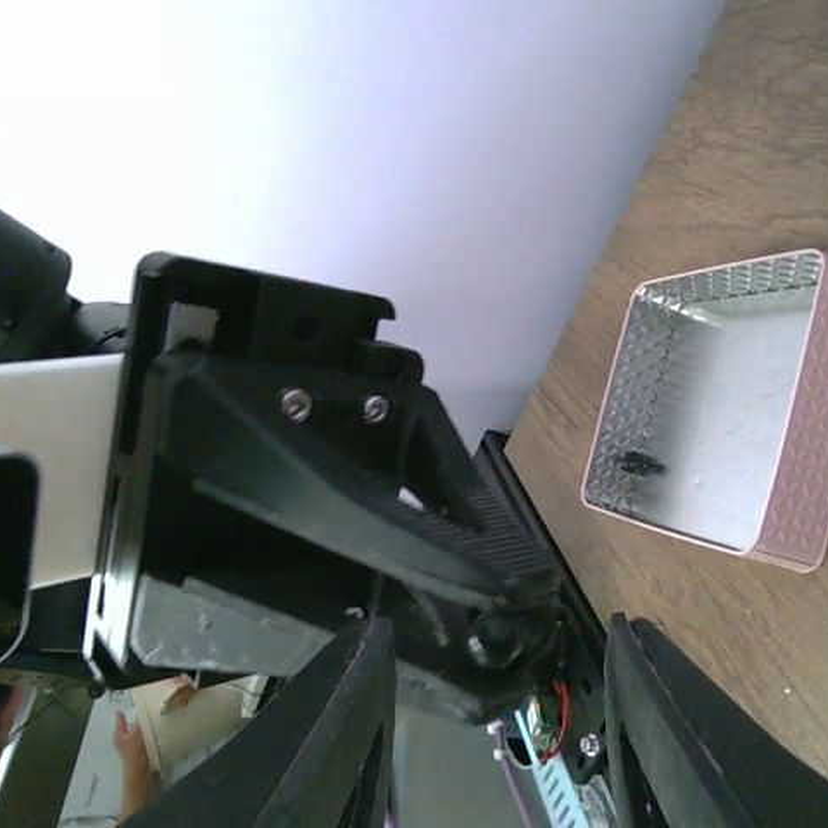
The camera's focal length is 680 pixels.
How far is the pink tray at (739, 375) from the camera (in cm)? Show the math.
Actual size ≈ 18.7 cm
Edges: (698, 542), (767, 257)
Apparent size = √((767 - 698)² + (542 - 257)²) = 293 px
Depth = focal length × actual size / apparent size = 680 × 18.7 / 293 = 43.4 cm
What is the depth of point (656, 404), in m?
0.521
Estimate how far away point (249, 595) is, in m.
0.130
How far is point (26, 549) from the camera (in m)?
0.122
